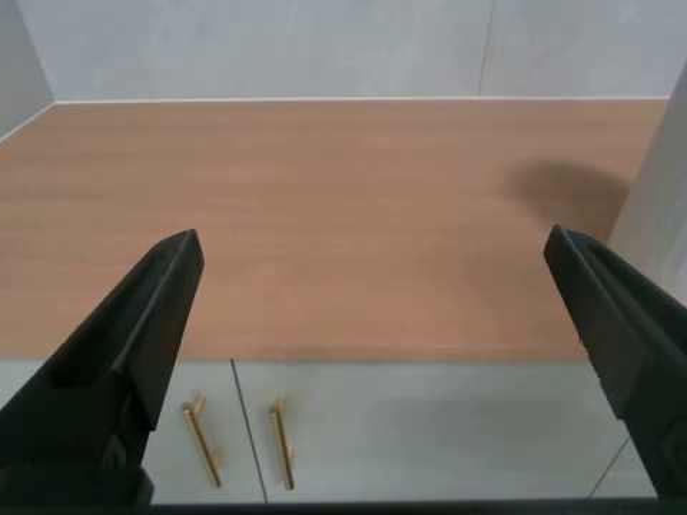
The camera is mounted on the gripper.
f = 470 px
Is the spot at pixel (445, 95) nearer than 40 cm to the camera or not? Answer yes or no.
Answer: no
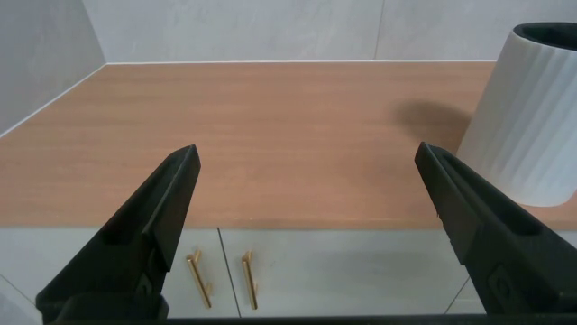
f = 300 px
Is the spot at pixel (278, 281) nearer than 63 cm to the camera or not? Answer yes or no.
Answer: yes
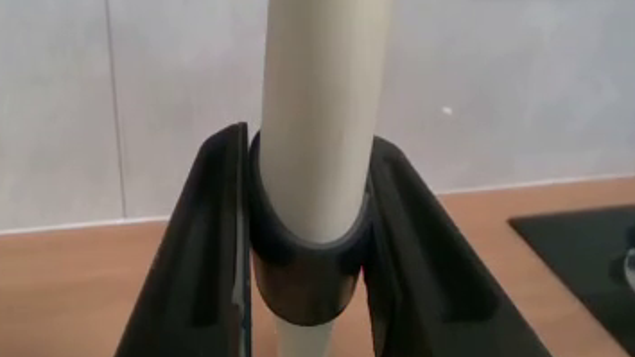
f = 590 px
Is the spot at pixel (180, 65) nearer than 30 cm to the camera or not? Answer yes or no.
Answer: no
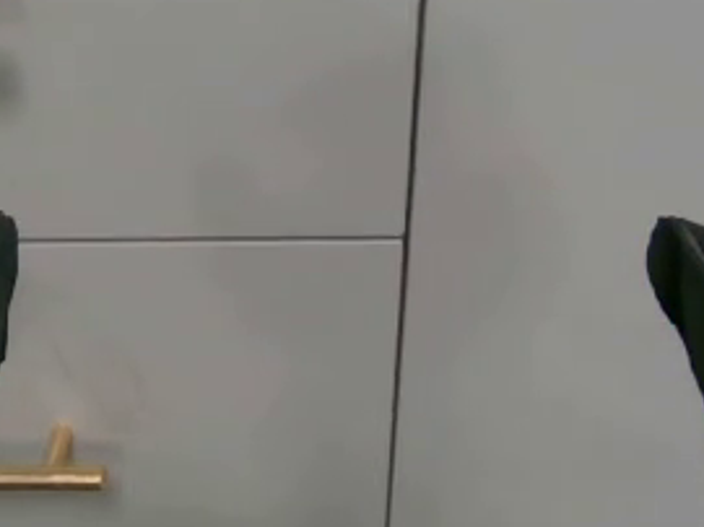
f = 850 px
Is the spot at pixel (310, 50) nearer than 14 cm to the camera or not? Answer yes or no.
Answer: no
